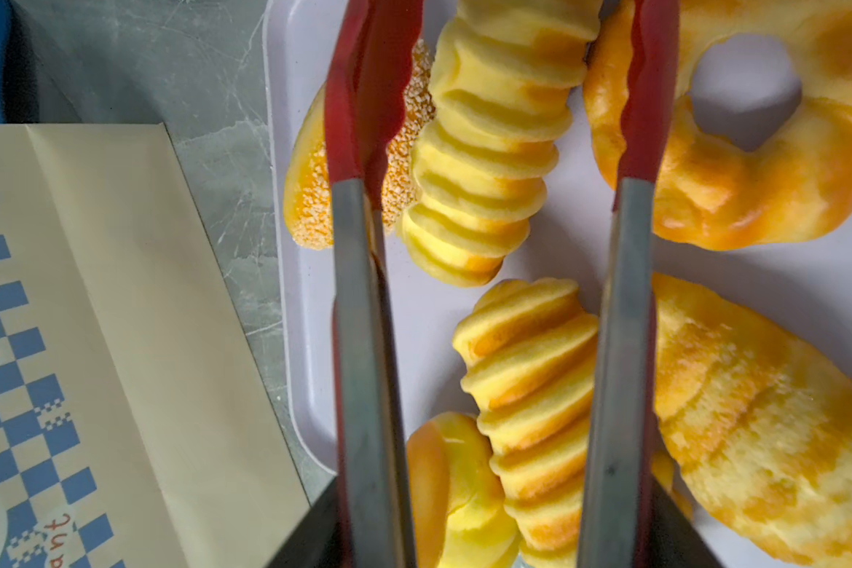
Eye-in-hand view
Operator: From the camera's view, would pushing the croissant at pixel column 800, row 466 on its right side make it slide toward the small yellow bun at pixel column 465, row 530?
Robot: yes
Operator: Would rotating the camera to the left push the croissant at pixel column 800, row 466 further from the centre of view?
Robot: yes
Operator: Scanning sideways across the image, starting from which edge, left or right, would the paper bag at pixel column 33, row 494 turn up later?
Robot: right
